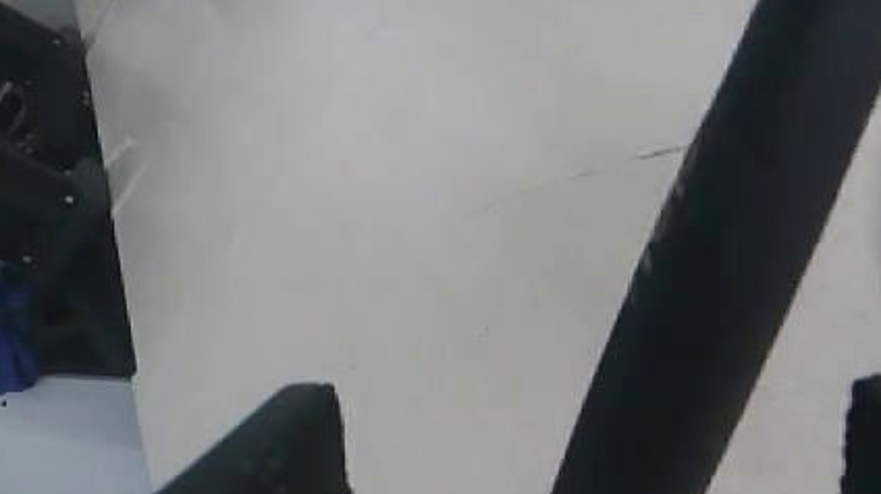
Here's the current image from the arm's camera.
Which side of the fingers is the black handle near (755, 275) on, and how far over, in centimeters?
Answer: right: 1.9 cm
Estimate the vertical offset, in the tool frame, from the end-effector axis to the black handle near (755, 275). Answer in centimeters.
Answer: up: 1.8 cm
Given the gripper's current pointing direction, how far ahead of the fingertips is the black handle near (755, 275), in centimeters?
Answer: 1.0 cm
